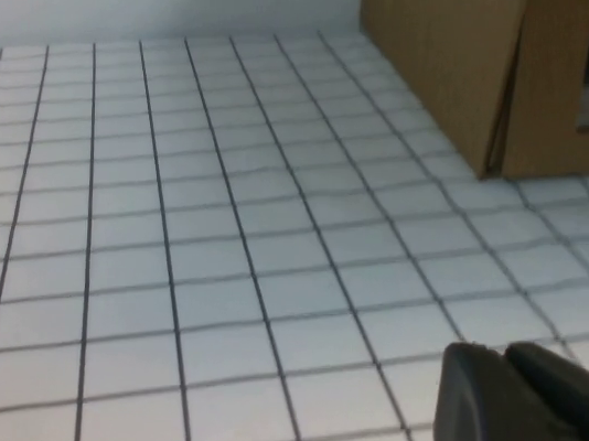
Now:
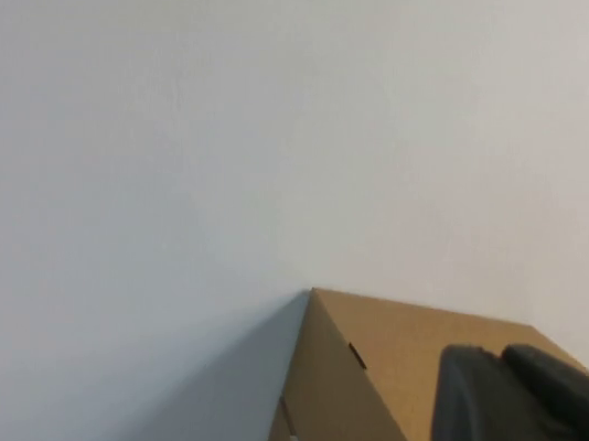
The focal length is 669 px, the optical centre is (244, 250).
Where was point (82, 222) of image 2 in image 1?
out of view
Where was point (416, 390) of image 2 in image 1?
out of view
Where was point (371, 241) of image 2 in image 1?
out of view
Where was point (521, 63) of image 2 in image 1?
out of view
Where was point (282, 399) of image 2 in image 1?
out of view
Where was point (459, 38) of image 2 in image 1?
out of view
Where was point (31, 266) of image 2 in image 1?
out of view
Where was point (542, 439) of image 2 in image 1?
on the gripper
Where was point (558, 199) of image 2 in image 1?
out of view
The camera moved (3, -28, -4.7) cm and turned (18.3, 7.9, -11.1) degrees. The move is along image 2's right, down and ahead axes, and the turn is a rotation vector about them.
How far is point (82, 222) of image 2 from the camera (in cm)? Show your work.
In image 1: out of view, so can't triangulate
Estimated depth ≈ 66.7 cm
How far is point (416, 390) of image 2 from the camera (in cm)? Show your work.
In image 1: out of view, so can't triangulate
Estimated depth ≈ 57.1 cm
